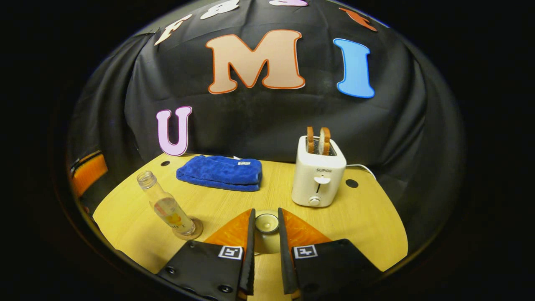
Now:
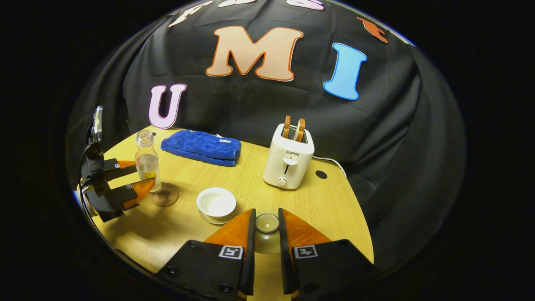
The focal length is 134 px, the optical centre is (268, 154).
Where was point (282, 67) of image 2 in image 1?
[290, 73]
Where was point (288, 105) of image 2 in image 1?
[304, 114]
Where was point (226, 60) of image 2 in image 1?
[228, 74]
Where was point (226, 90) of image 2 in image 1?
[235, 108]
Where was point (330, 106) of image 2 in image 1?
[349, 108]
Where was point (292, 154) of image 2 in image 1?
[324, 172]
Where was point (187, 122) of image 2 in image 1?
[200, 146]
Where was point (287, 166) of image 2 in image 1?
[319, 185]
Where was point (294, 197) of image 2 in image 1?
[328, 214]
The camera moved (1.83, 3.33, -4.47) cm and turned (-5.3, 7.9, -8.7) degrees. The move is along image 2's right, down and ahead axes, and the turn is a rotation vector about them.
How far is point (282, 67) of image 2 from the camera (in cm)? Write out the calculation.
Same point in image 1: (290, 73)
Lens distortion: too large to triangulate
Estimated depth ≈ 42.5 cm
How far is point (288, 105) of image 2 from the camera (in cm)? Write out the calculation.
Same point in image 1: (304, 114)
Lens distortion: too large to triangulate
Estimated depth ≈ 52.6 cm
